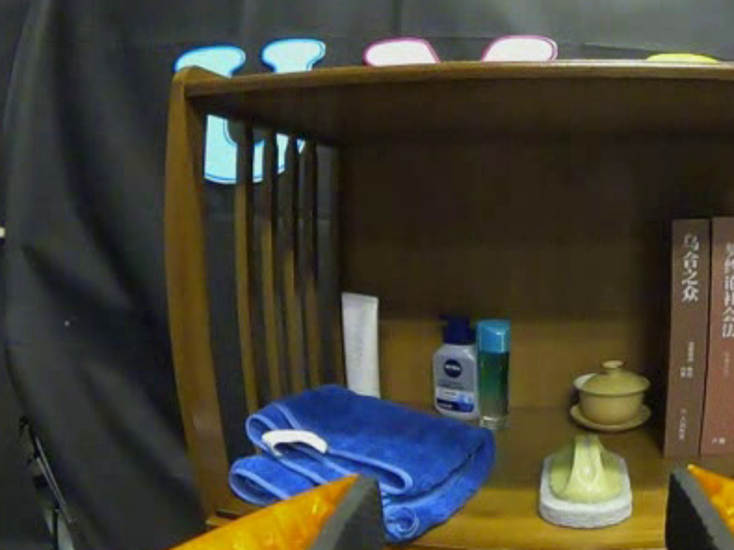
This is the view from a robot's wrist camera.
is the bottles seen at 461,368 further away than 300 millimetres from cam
yes
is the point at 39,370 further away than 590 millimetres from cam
yes
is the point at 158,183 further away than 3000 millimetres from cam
no
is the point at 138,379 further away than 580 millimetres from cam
yes
